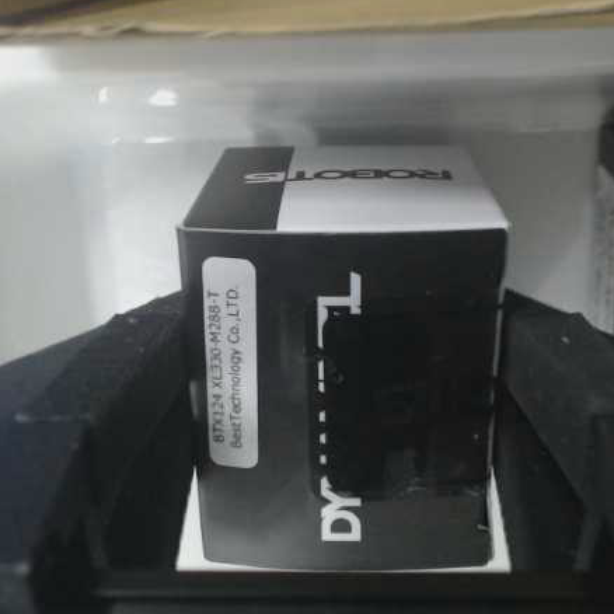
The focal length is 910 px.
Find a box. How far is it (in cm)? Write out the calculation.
Location: (344, 267)
Edges: (191, 358), (494, 358)
Size in the image = 494 - 191 = 303 px
True size ~ 4.3 cm
Distance from the camera = focal length * true size / size in the image = 910 * 4.3 / 303 = 12.9 cm
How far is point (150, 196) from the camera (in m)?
0.192
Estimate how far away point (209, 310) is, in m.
0.129
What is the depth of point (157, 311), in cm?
13.5
